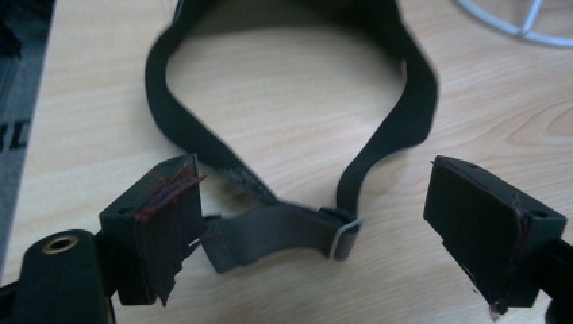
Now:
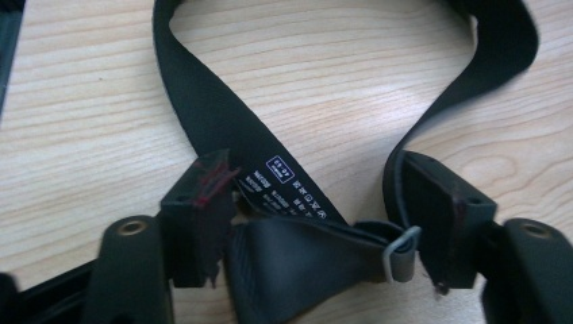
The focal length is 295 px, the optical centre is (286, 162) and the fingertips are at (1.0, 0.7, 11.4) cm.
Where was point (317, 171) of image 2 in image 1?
[283, 179]
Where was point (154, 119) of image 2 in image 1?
[152, 144]
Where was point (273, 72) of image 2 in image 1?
[248, 105]
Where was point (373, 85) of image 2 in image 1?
[327, 112]
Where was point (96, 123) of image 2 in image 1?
[105, 148]
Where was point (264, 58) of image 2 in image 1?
[240, 94]
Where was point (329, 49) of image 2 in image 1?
[291, 86]
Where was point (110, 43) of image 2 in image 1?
[115, 85]
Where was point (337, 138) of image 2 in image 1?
[299, 153]
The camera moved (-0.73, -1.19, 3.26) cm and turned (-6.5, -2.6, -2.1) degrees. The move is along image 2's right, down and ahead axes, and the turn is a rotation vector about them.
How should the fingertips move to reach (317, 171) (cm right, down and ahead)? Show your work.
Match in image 1: (283, 179)
Lens distortion: small
Without the rotation = (283, 179) rotated by (6.5, 2.6, 2.1) degrees = (296, 146)
Shift in y = 146 − 171 = -25 px
Pixels from centre = 146 − 162 = -16 px
Depth = (focal length × move down − pixels from centre × move ahead) ÷ shift = (295 × (-1.19) − (-16) × 3.26) ÷ (-25) = (-351.05 − (-52.16)) ÷ (-25) = -298.89 ÷ (-25) = 12.0 cm
Right of the camera = (x − centre x) × depth ÷ focal length = (317 − 286) × 12.0 ÷ 295 = 1.3 cm
Down from the camera = (y − centre y) × depth ÷ focal length = (171 − 162) × 12.0 ÷ 295 = 0.4 cm
From the fingertips = (right, down, depth) − fingertips = (1.3, 0.4, 12.0) − (1.0, 0.7, 11.4) = (0.3, -0.3, 0.6) cm
Between the fingers? maybe
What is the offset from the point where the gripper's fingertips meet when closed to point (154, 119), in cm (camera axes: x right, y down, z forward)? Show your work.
Match in image 1: (152, 144)
Lens distortion: small
Without the rotation = (152, 144) rotated by (6.5, 2.6, 2.1) degrees = (167, 106)
Shift in x = 167 − 154 = 13 px
Pixels from centre = 167 − 286 = -119 px
Depth = (focal length × move right − pixels from centre × move ahead) ÷ shift = (295 × (-0.73) − (-119) × 3.26) ÷ 13 = (-215.35 − (-387.94)) ÷ 13 = 172.59 ÷ 13 = 13.3 cm
Right of the camera = (x − centre x) × depth ÷ focal length = (154 − 286) × 13.3 ÷ 295 = -6.0 cm
Down from the camera = (y − centre y) × depth ÷ focal length = (119 − 162) × 13.3 ÷ 295 = -1.9 cm
From the fingertips = (right, down, depth) − fingertips = (-6.0, -1.9, 13.3) − (1.0, 0.7, 11.4) = (-7.0, -2.6, 1.9) cm
Between the fingers? no
